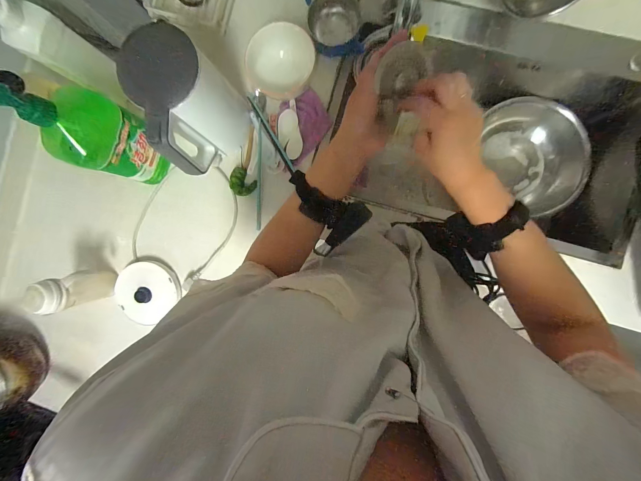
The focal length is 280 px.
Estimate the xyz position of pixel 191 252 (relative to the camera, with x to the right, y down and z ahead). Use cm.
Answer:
(-31.1, 3.0, 67.7)

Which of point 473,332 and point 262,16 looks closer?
point 473,332

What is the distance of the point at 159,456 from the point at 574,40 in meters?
0.93

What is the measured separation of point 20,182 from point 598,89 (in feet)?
4.51

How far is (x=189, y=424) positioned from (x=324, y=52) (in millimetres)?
664

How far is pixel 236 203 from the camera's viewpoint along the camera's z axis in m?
0.64

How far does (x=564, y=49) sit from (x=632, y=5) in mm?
109

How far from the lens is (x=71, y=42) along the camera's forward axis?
1.800 ft

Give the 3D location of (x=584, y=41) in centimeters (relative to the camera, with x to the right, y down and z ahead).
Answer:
(55.3, -41.6, 58.9)

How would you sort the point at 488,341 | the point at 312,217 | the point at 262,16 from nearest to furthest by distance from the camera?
the point at 488,341 < the point at 312,217 < the point at 262,16

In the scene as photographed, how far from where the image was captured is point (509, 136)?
2.598 ft

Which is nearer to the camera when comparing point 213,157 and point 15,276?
point 213,157

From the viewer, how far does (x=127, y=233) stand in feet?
2.21

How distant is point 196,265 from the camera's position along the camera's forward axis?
674mm

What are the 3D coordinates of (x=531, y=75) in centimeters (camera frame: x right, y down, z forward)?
(49.6, -38.9, 66.3)

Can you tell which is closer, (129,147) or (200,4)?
(129,147)

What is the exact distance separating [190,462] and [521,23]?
35.06 inches

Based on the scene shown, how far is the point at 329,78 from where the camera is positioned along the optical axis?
2.014ft

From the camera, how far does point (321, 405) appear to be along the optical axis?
0.17 meters

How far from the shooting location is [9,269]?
717mm

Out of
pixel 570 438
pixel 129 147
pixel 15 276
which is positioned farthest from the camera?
pixel 15 276

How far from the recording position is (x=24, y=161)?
0.70 m

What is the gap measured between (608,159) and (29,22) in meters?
1.19
